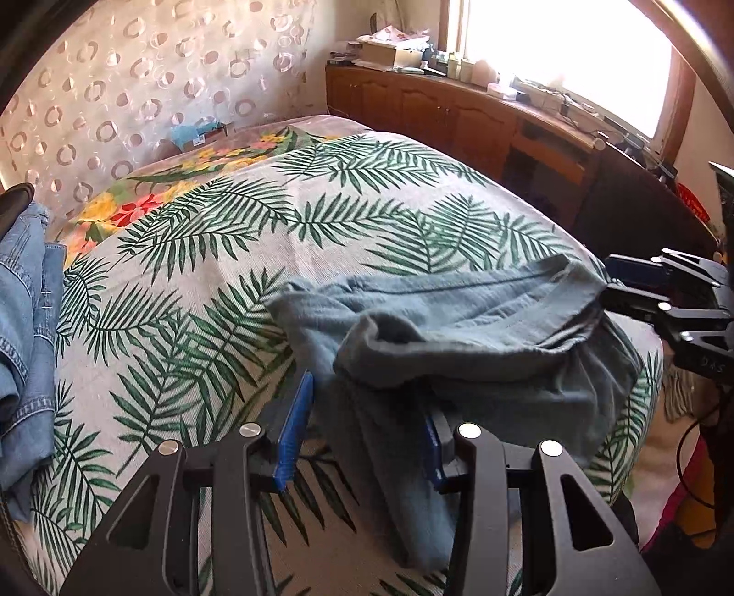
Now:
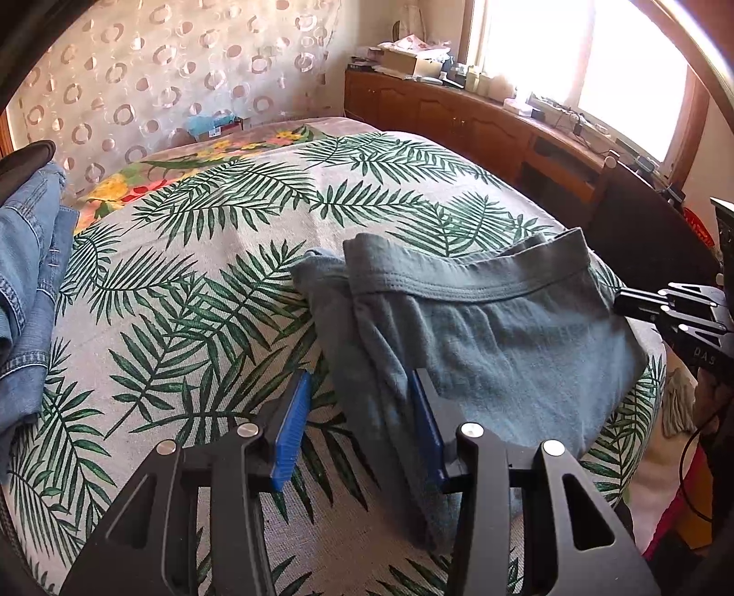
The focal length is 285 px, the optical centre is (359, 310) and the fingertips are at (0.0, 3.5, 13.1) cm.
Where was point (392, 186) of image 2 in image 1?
[372, 196]
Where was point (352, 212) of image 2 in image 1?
[330, 230]
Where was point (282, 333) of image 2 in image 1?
[267, 369]
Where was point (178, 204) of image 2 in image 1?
[160, 234]
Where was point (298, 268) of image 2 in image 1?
[273, 305]
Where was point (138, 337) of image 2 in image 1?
[135, 378]
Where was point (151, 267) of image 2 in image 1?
[139, 305]
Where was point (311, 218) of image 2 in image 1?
[289, 241]
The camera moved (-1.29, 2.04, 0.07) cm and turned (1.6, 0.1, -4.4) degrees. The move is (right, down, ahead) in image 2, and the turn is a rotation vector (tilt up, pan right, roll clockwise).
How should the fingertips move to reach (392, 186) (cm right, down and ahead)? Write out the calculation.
Match in image 1: (372, 196)
Lens distortion: too large to triangulate
Estimated depth ≈ 25.7 cm
Right of the camera ≈ 3.2 cm
Down from the camera ≈ -12.0 cm
From the fingertips = (right, down, depth) - fingertips = (3.2, -12.0, 25.7) - (0.0, 3.5, 13.1) = (3.2, -15.5, 12.6) cm
Between the fingers? no
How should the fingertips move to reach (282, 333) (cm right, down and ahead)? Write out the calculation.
Match in image 1: (267, 369)
Lens distortion: small
With the camera's turn undone = (267, 369) rotated by (-1.6, -0.1, 4.4) degrees = (261, 370)
Disparity in y = 370 - 333 = 37 px
Pixels from centre = 370 - 310 = 60 px
Depth = (focal length · move down - pixels from centre · move ahead) / disparity = (285 · 2.04 - 60 · 0.07) / 37 = (581.4 - 4.2) / 37 = 577.2 / 37 = 15.6 cm
Right of the camera = (x - centre x) · depth / focal length = (282 - 359) · 15.6 / 285 = -4.2 cm
Down from the camera = (y - centre y) · depth / focal length = (333 - 310) · 15.6 / 285 = 1.3 cm
From the fingertips = (right, down, depth) - fingertips = (-4.2, 1.3, 15.6) - (0.0, 3.5, 13.1) = (-4.2, -2.2, 2.5) cm
Between the fingers? no
